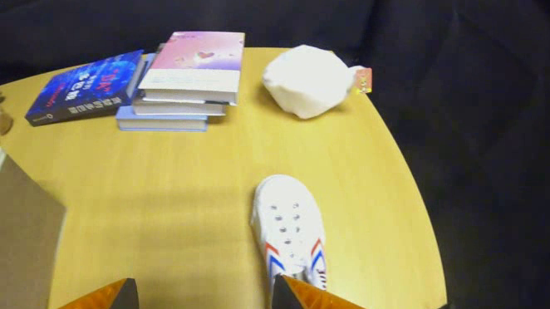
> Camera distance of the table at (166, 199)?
Estimated at 36.3 cm.
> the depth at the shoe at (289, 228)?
The depth is 30.2 cm.
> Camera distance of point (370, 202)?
40.2 cm, roughly.
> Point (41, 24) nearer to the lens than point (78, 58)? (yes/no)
Yes
